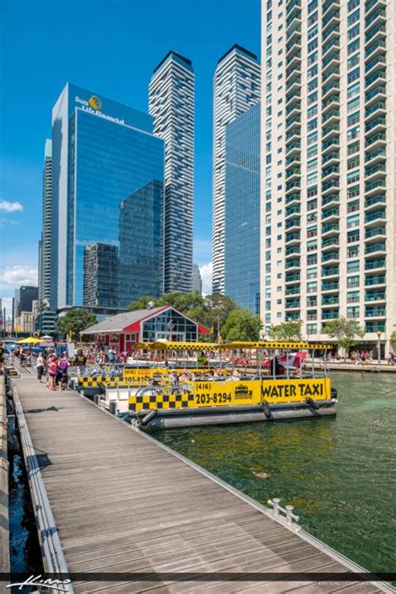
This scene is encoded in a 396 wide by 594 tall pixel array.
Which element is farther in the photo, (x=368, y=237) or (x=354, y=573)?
(x=368, y=237)

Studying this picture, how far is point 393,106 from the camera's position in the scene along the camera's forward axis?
66.8 m

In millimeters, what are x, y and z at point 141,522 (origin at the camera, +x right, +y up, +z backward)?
(-920, -3679, -6652)

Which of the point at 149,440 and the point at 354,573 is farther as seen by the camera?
the point at 149,440

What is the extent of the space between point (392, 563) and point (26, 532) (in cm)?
716

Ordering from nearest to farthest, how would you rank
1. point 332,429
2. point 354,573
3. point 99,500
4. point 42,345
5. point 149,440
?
point 354,573 < point 99,500 < point 149,440 < point 332,429 < point 42,345

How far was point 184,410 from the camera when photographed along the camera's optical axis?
17109 millimetres

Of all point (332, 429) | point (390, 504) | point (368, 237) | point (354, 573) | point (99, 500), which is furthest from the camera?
point (368, 237)

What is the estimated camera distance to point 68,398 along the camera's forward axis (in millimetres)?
19531

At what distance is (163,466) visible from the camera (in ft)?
31.4

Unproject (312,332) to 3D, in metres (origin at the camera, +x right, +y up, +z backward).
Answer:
(21.43, -6.59, -76.62)

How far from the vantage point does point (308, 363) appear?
5581cm

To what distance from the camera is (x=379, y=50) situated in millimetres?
68062

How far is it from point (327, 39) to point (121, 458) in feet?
292

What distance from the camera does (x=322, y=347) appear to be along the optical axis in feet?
69.4

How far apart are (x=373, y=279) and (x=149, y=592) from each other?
68.4m

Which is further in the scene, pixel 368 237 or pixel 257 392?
pixel 368 237

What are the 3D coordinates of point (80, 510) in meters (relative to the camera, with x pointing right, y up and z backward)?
(-2.04, -3.72, -7.09)

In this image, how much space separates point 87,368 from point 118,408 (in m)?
13.8

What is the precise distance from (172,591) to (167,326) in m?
49.1

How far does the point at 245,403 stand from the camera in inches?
734

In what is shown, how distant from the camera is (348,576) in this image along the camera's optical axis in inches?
203

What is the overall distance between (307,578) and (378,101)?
258 ft
